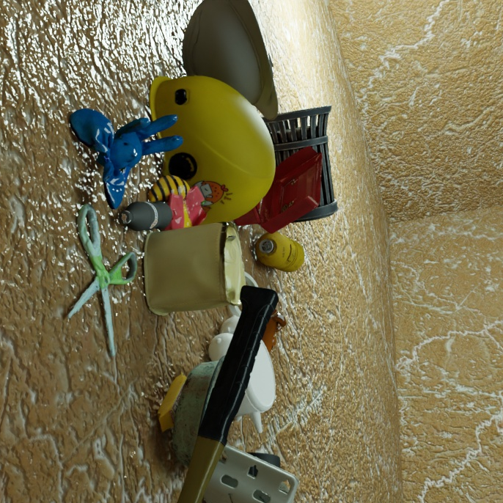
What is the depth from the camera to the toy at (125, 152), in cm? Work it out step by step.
Opposite edges: (76, 137), (182, 137)
Real size parallel to the image plane ~ 12.4 cm
Size in the image = 182 - 76 = 106 px
Focal length ~ 670 px
Depth = focal length * real size / size in the image = 670 * 12.4 / 106 = 78.4 cm
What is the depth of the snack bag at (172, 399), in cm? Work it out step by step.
Opposite edges: (179, 374), (163, 431)
Real size parallel to the image plane ~ 7.7 cm
Size in the image = sqrt((179 - 163)**2 + (431 - 374)**2) = 59 px
Depth = focal length * real size / size in the image = 670 * 7.7 / 59 = 87.4 cm
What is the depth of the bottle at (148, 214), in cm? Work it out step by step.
Opposite edges: (119, 215), (172, 215)
Real size parallel to the image plane ~ 6.6 cm
Size in the image = 172 - 119 = 53 px
Depth = focal length * real size / size in the image = 670 * 6.6 / 53 = 83.4 cm
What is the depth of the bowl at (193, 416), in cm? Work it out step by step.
Opposite edges: (219, 359), (184, 465)
Real size parallel to the image plane ~ 14.3 cm
Size in the image = sqrt((219 - 184)**2 + (465 - 359)**2) = 112 px
Depth = focal length * real size / size in the image = 670 * 14.3 / 112 = 85.5 cm
